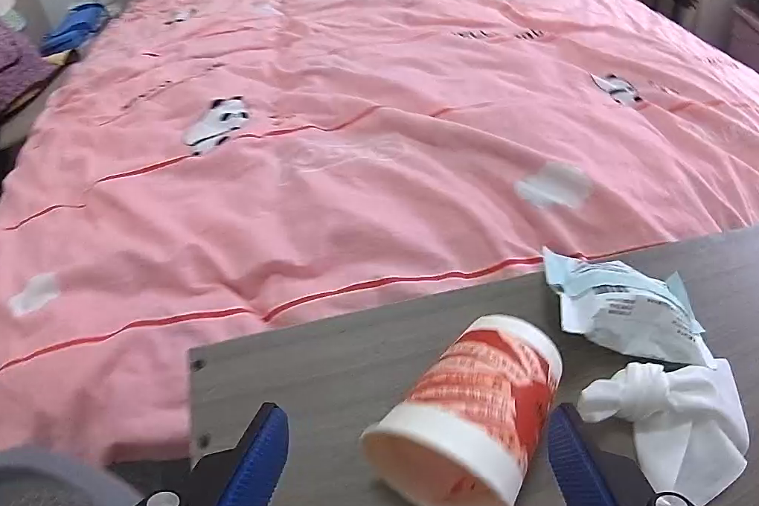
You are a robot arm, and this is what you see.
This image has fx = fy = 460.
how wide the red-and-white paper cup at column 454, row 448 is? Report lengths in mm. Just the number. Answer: 56
